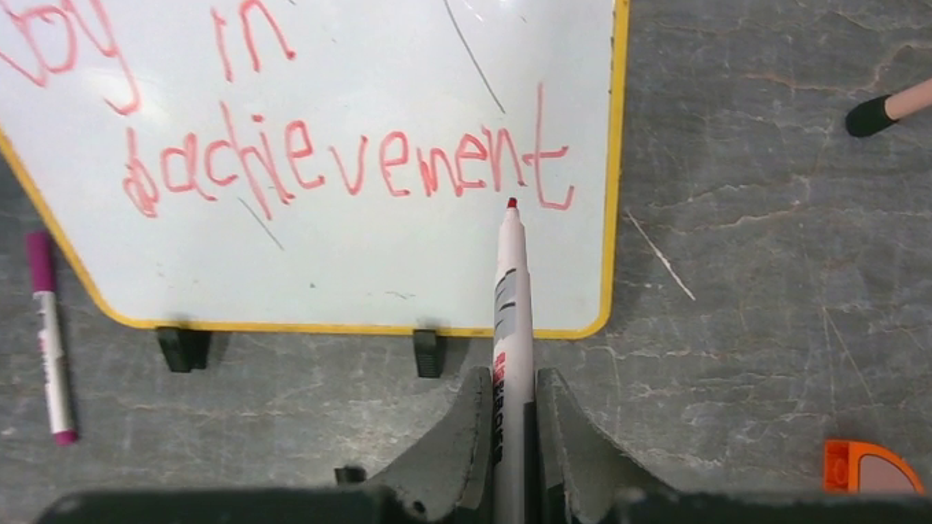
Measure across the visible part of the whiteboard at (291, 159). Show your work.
Real span ~ 29.8 cm
Edge pixels: (8, 159), (618, 159)
Apparent span = 618 - 8 = 610 px
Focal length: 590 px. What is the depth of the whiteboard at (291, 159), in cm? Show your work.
Distance = focal length * real span / apparent span = 590 * 29.8 / 610 = 28.8 cm
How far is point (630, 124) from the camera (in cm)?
37.4
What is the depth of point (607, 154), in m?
0.26
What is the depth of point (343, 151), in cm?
27.4
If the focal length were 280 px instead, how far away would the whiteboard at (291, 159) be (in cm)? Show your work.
Distance = focal length * real span / apparent span = 280 * 29.8 / 610 = 13.7 cm
